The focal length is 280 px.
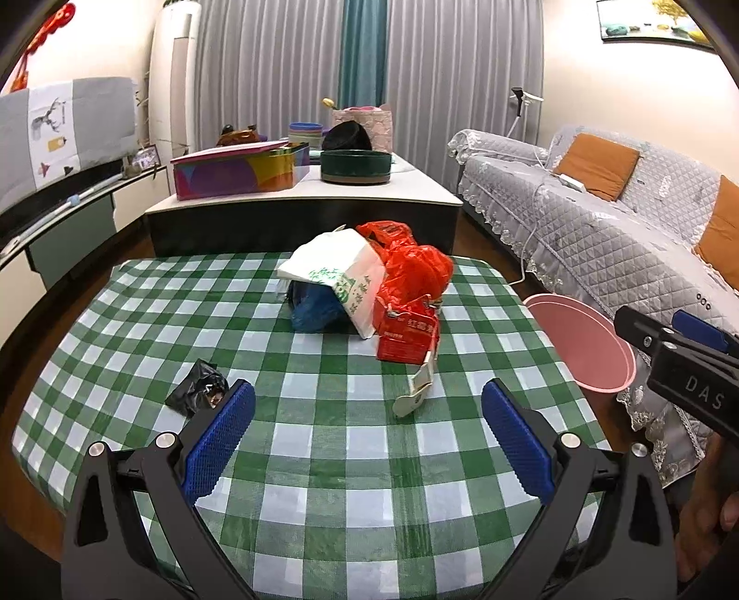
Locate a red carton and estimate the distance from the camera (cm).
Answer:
[407, 335], 26.9 cm

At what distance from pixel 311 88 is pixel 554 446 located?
7.750 ft

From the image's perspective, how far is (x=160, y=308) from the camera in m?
0.326

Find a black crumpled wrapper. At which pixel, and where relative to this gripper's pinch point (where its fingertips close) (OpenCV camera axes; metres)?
(196, 388), offset (-0.151, 0.042, 0.077)

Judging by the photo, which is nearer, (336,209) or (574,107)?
(336,209)

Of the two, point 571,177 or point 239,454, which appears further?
point 571,177

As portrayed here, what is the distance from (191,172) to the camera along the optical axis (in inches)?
15.94

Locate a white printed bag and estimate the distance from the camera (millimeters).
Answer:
(342, 273), 277 millimeters

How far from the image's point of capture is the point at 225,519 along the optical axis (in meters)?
0.137

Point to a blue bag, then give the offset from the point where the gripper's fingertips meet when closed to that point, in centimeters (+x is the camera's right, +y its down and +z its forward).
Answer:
(310, 314), offset (-6.4, -2.0, 17.4)

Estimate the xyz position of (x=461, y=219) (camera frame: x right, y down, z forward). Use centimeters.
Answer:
(58.4, -51.5, 169.4)

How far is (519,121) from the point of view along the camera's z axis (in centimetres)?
173.4

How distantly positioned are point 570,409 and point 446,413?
14.0 centimetres

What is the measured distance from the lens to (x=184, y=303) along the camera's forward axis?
33.9 centimetres

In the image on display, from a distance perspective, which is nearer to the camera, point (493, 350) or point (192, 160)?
point (493, 350)

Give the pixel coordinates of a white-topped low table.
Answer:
(300,194)

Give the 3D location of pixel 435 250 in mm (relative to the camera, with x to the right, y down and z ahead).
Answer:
(72, -55, 300)

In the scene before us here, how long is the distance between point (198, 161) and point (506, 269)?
122.2 centimetres

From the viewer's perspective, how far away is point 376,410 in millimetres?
234

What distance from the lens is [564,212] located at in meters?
0.758

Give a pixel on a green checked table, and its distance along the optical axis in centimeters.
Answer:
(324, 462), 19.0 centimeters

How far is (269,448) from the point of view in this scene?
0.636 ft

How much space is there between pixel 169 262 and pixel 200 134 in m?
2.080
